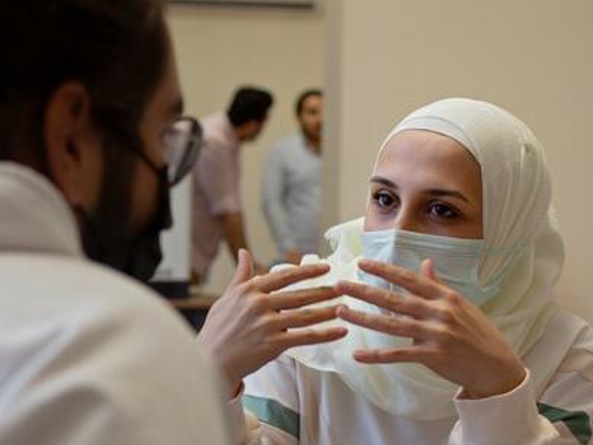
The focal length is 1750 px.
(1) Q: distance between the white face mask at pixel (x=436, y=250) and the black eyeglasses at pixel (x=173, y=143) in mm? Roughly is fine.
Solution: 553 mm
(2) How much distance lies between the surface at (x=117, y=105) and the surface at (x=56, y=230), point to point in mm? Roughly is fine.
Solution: 109 mm
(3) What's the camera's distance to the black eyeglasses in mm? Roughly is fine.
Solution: 1195 mm
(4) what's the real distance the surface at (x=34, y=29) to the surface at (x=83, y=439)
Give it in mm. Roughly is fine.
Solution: 269 mm
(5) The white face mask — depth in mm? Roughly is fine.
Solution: 1681 mm
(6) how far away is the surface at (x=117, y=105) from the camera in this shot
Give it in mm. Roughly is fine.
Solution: 1100 mm
